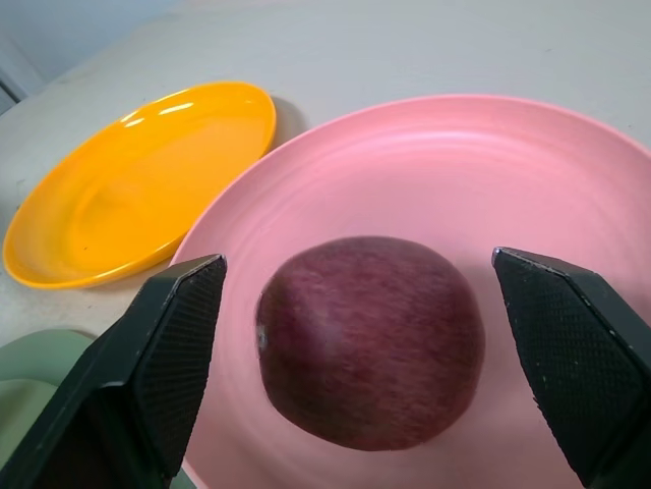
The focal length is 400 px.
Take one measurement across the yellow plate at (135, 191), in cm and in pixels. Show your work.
Actual size ≈ 18.9 cm
Opposite edges: (22, 282), (262, 90)
Apparent size = sqrt((262 - 22)^2 + (282 - 90)^2) = 307 px
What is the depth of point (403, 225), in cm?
18.7
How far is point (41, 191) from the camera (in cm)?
30.0
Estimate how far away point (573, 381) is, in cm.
7.2
